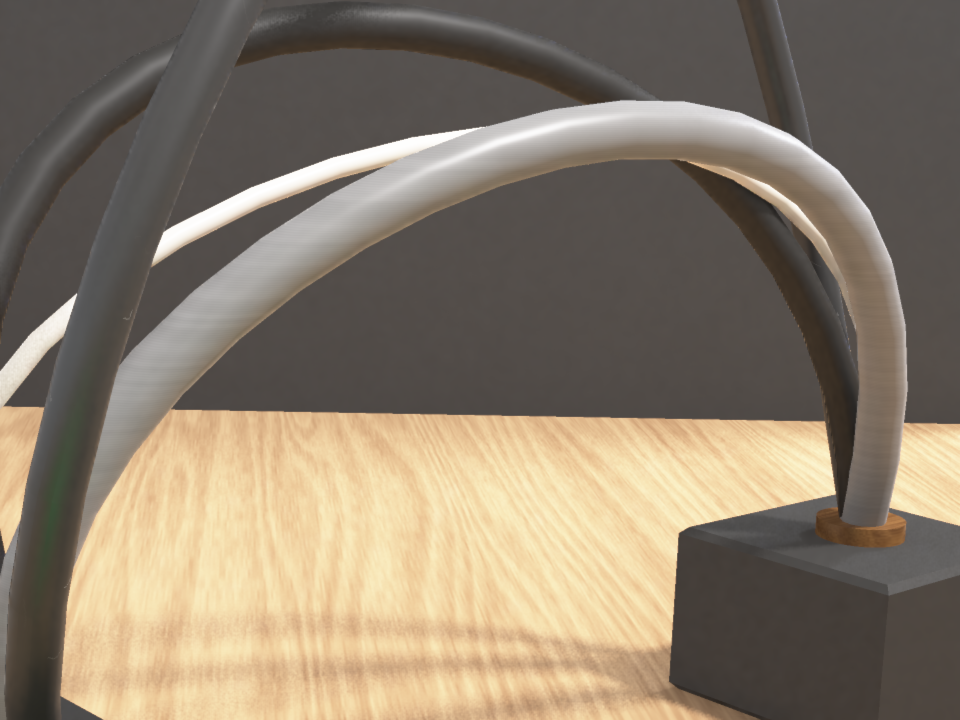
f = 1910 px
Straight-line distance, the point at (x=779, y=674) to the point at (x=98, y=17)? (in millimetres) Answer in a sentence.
They're about 487 millimeters apart.

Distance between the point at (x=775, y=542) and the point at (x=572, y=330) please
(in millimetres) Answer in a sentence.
They're about 391 millimeters apart.

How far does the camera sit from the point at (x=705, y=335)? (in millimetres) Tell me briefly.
919 millimeters, roughly.

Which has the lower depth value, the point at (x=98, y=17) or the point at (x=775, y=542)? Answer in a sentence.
The point at (x=775, y=542) is nearer the lens.

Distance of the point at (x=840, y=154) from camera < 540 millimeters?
no

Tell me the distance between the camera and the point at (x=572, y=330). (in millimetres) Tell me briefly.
Somewhere near 910 millimeters.

